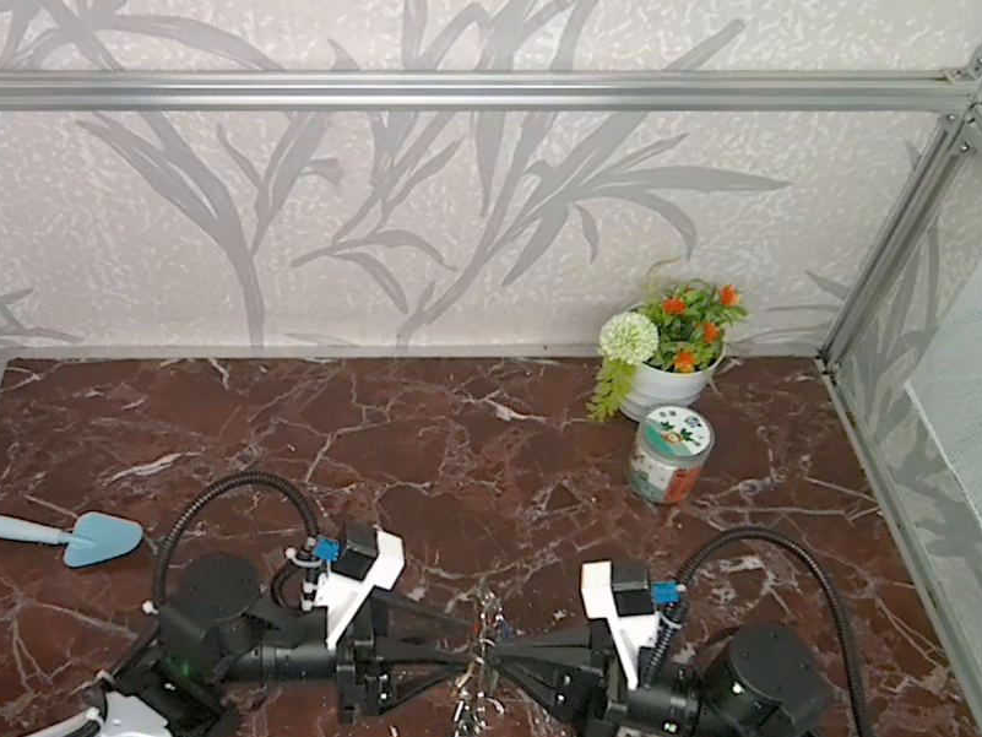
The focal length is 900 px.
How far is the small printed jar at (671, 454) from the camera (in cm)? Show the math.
Physical span ≈ 12.1 cm
Endpoints: (660, 505), (682, 404)
Span in the image = √((682 − 660)² + (505 − 404)²) = 103 px
Distance = focal length × physical span / span in the image = 900 × 12.1 / 103 = 105.7 cm
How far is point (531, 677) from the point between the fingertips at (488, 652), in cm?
3.8
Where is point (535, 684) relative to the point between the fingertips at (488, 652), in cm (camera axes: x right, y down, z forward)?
3.6, 2.4, -0.4
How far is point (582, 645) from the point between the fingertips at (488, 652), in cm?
7.3
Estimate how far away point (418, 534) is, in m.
1.06
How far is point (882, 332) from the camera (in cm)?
119.7
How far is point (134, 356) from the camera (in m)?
1.25
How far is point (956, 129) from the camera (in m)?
0.99
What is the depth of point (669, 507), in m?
1.09
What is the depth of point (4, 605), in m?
1.00
